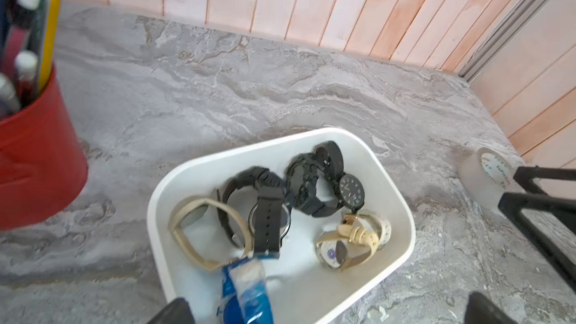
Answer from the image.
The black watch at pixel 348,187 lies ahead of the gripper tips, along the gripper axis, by 8.5 inches.
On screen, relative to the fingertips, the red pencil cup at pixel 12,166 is higher.
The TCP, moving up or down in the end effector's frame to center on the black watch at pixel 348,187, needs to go 4.0 inches down.
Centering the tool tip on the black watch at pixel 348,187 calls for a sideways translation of 0.9 inches right.
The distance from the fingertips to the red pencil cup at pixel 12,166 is 8.6 inches.
